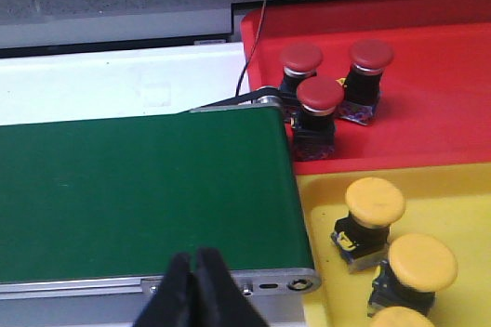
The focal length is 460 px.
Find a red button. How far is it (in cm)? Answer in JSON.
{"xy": [370, 54], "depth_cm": 40.2}
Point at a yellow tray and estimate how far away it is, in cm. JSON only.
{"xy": [448, 198], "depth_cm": 39.0}
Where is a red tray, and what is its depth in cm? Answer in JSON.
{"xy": [431, 121], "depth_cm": 44.8}
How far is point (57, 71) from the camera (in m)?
0.556
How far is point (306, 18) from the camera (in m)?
0.537
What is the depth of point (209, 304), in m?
0.086
